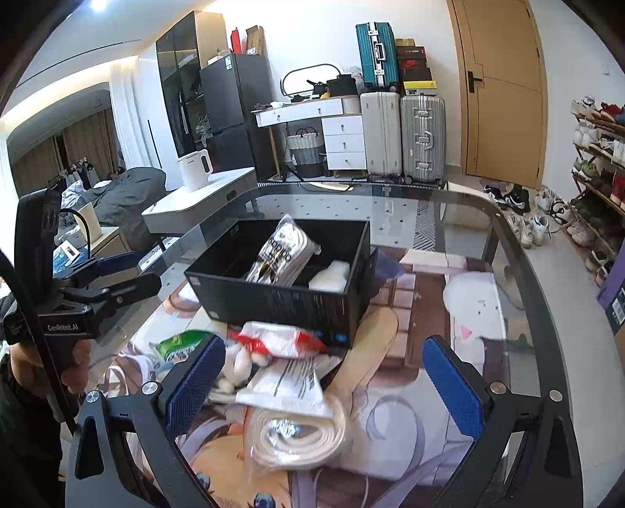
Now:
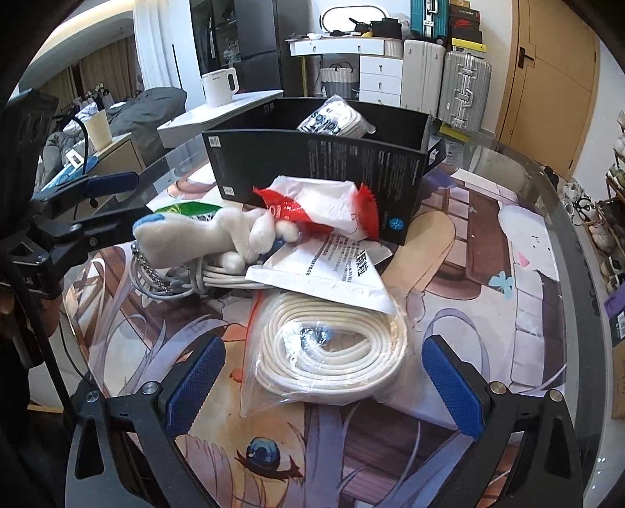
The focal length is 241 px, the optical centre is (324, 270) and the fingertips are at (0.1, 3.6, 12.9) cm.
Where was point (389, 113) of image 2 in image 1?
[330, 228]
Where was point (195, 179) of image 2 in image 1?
[185, 296]
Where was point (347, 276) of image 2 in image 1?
[303, 390]
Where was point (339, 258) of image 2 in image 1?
[299, 373]
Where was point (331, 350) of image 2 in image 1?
[297, 438]
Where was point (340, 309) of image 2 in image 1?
[298, 415]
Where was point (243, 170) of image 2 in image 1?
[222, 303]
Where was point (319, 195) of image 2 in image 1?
[275, 337]
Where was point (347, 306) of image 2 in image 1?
[302, 414]
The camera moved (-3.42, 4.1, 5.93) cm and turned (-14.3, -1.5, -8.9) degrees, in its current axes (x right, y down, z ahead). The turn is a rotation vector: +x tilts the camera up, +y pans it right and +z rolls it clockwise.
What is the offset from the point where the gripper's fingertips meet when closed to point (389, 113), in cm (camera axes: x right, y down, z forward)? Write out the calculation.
In image 1: (330, 228)
Lens distortion: too large to triangulate
Depth ≈ 19.2 cm
Right of the camera ≈ 6.4 cm
Down from the camera ≈ -15.4 cm
Offset = (right, down, depth) - fingertips = (6.4, -15.4, 19.2) - (0.1, 3.6, 12.9) = (6.3, -19.0, 6.3) cm
Between the fingers? no
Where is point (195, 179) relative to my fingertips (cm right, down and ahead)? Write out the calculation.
In image 1: (185, 296)
Lens distortion: too large to triangulate
Depth ≈ 25.2 cm
Right of the camera ≈ -16.0 cm
Down from the camera ≈ -11.3 cm
Offset = (right, down, depth) - fingertips = (-16.0, -11.3, 25.2) - (0.1, 3.6, 12.9) = (-16.1, -14.9, 12.3) cm
Between the fingers? no
